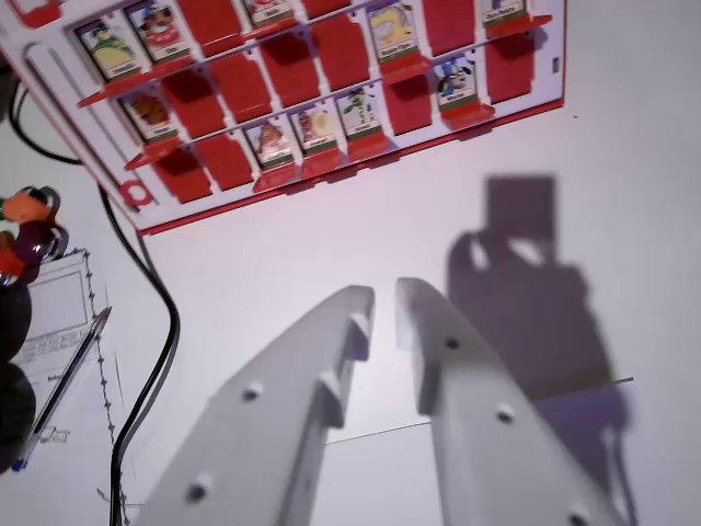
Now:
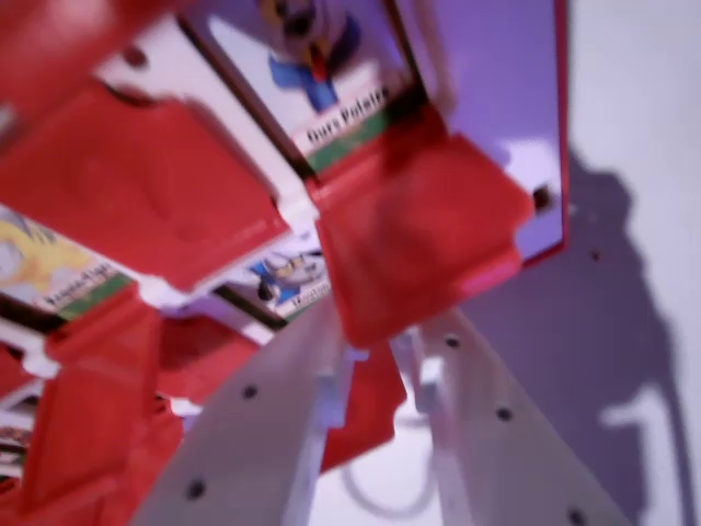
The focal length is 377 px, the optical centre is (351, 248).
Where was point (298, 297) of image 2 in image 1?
[450, 96]
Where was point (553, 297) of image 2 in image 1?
[554, 132]
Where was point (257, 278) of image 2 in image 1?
[443, 76]
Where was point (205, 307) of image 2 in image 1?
[427, 74]
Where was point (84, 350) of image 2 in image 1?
[391, 69]
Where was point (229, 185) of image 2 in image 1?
[466, 17]
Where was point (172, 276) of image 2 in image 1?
[432, 48]
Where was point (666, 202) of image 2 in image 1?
[608, 100]
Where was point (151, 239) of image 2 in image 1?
[437, 28]
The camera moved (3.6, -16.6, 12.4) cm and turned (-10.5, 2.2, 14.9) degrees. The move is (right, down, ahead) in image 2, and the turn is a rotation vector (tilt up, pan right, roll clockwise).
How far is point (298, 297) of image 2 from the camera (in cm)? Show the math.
Match in image 1: (450, 96)
Lens distortion: small
Without the rotation = (450, 96) rotated by (10.5, -2.2, -14.9) degrees = (388, -11)
Shift in y = -11 - 297 = -308 px
Pixels from centre = -11 - 248 = -259 px
Depth = (focal length * move down - pixels from centre * move ahead) / shift = (377 * (-16.6) - (-259) * 12.4) / (-308) = (-6258.2 - (-3211.6)) / (-308) = -3046.6 / (-308) = 9.9 cm
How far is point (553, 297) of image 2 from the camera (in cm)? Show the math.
Match in image 1: (554, 132)
Lens distortion: small
Without the rotation = (554, 132) rotated by (10.5, -2.2, -14.9) degrees = (505, 3)
Shift in y = 3 - 297 = -294 px
Pixels from centre = 3 - 248 = -245 px
Depth = (focal length * move down - pixels from centre * move ahead) / shift = (377 * (-16.6) - (-245) * 12.4) / (-294) = (-6258.2 - (-3038)) / (-294) = -3220.2 / (-294) = 11.0 cm
